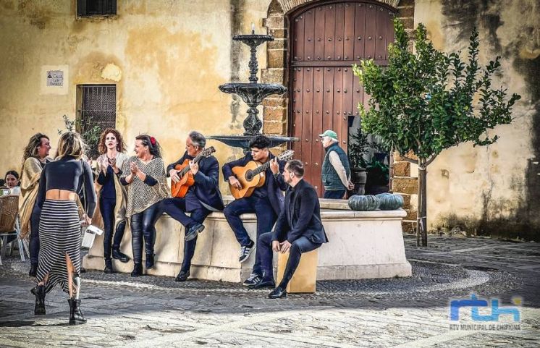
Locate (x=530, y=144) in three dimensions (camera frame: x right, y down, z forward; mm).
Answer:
(3992, -454, 16453)

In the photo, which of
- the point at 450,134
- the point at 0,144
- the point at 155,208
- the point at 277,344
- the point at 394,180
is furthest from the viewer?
the point at 0,144

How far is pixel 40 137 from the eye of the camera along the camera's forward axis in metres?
12.0

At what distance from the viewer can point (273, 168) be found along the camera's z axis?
10977 millimetres

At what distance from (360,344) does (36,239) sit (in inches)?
194

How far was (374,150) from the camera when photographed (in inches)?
725

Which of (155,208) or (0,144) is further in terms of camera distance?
(0,144)

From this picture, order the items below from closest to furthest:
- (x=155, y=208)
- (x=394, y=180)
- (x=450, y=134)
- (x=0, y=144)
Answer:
(x=155, y=208) → (x=450, y=134) → (x=394, y=180) → (x=0, y=144)

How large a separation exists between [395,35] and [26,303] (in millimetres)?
7429

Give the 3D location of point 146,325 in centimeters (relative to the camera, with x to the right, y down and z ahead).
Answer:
(-98, 120, 852)

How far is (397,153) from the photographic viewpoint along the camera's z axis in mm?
17469

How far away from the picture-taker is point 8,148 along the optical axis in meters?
21.3

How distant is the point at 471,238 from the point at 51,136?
28.3 feet

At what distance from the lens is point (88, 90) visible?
20.5m

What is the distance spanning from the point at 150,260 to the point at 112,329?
3.36 meters

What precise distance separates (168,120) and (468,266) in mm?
8089

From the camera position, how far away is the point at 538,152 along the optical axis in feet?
53.8

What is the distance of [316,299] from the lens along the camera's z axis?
32.9 feet

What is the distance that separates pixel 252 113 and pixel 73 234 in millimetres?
4923

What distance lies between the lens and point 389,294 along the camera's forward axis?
10.5 metres

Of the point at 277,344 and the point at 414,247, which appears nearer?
the point at 277,344

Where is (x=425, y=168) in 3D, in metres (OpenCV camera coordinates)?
(2.19, -0.08, 15.19)

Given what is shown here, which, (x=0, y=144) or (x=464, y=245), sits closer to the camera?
(x=464, y=245)
